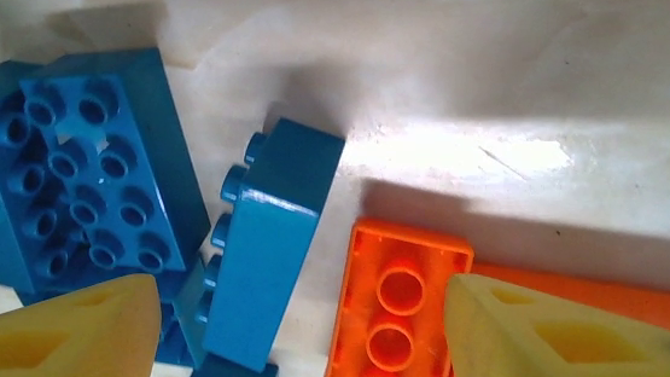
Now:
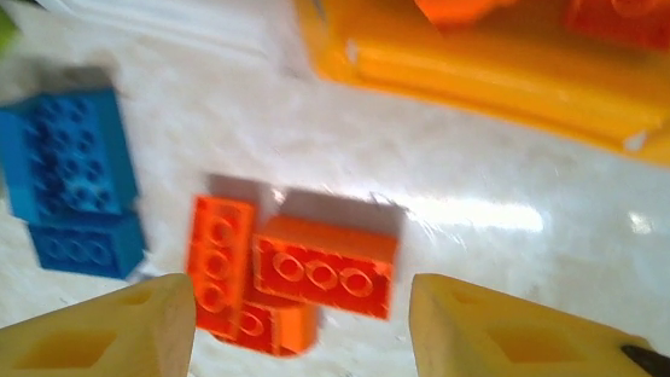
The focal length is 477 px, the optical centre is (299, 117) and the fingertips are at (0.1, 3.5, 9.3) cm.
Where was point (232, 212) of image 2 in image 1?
[421, 253]
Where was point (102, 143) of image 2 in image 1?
[144, 153]
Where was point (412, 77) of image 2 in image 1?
out of view
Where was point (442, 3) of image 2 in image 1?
out of view
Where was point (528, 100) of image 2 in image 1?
out of view
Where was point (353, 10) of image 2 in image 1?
out of view
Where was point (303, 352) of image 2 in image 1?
out of view
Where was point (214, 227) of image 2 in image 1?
[386, 281]
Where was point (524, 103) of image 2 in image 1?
out of view
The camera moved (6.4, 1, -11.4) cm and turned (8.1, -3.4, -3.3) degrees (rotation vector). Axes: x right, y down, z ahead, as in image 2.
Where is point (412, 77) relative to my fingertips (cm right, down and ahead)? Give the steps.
In image 1: out of view, so can't triangulate
Estimated depth ~ 15.3 cm
Right of the camera = (x - centre x) * depth / focal length = (412 - 299) * 15.3 / 477 = 3.6 cm
Down from the camera = (y - centre y) * depth / focal length = (77 - 117) * 15.3 / 477 = -1.3 cm
From the fingertips = (right, down, depth) - fingertips = (3.6, -1.3, 15.3) - (0.1, 3.5, 9.3) = (3.5, -4.8, 6.0) cm
If I closed now, would that point be between the fingertips? no
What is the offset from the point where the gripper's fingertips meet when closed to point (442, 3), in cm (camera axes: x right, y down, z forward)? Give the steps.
In image 1: out of view, so can't triangulate
Estimated depth ~ 14.7 cm
Right of the camera = (x - centre x) * depth / focal length = (442 - 299) * 14.7 / 477 = 4.4 cm
Down from the camera = (y - centre y) * depth / focal length = (3 - 117) * 14.7 / 477 = -3.5 cm
From the fingertips = (right, down, depth) - fingertips = (4.4, -3.5, 14.7) - (0.1, 3.5, 9.3) = (4.3, -7.0, 5.4) cm
If I closed now, would that point be between the fingertips? no
